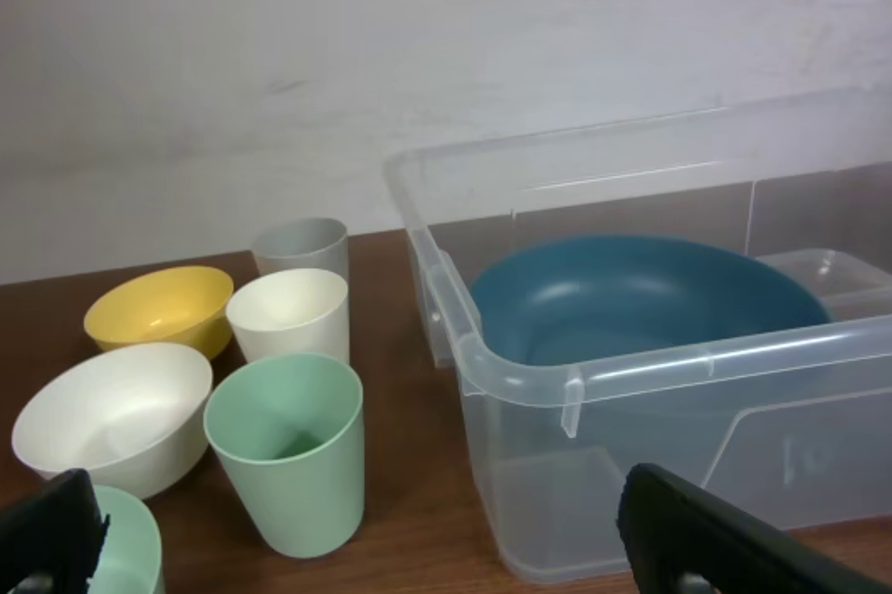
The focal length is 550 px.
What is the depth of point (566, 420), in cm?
17.8
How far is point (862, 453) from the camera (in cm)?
21.2
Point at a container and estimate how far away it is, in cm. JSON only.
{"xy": [761, 411], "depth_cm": 18.9}
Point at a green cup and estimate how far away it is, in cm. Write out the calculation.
Location: (284, 413)
Edge pixels: (281, 356), (286, 554)
Size in the image = √((286 − 281)² + (554 − 356)²) = 198 px
Physical size ≈ 9.7 cm
Distance = focal length × physical size / size in the image = 550 × 9.7 / 198 = 26.9 cm
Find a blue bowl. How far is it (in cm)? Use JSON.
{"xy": [587, 299], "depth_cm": 41.2}
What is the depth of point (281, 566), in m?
0.268
